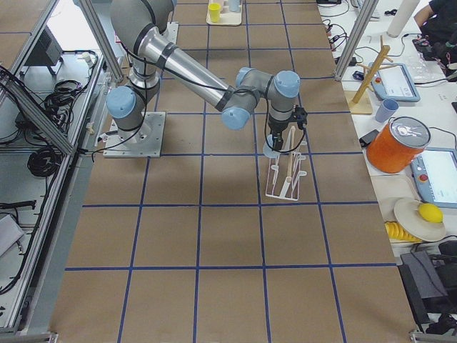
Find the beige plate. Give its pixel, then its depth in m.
(408, 216), 1.071 m
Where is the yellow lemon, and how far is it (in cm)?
(433, 214), 103.4 cm
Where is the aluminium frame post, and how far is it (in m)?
(365, 13), 1.100 m
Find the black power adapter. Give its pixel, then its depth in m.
(363, 141), 1.261 m
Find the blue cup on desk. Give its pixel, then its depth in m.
(388, 106), 1.308 m
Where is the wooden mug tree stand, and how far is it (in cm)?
(360, 97), 141.9 cm
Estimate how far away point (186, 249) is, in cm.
97.7
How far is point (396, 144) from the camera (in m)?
1.07
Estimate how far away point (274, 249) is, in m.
0.97
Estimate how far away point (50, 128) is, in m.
1.75
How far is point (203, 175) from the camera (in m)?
1.13
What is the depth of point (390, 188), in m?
1.18
